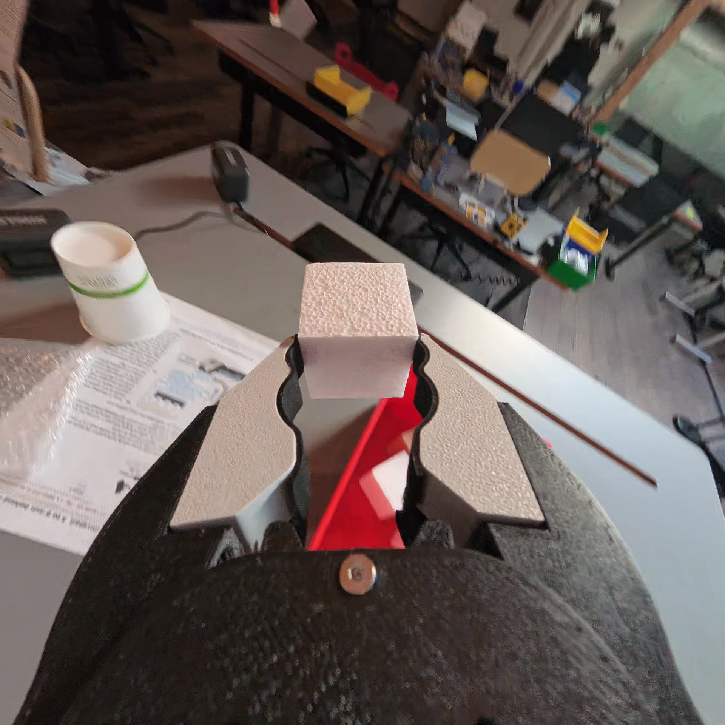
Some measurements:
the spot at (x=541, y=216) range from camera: 2.00 meters
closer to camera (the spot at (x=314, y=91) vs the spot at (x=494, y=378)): the spot at (x=494, y=378)
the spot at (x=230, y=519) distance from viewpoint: 0.06 meters
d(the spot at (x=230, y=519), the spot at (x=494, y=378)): 0.55 meters
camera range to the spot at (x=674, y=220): 3.19 meters
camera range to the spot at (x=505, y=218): 1.77 meters
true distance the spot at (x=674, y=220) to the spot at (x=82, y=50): 5.58 meters
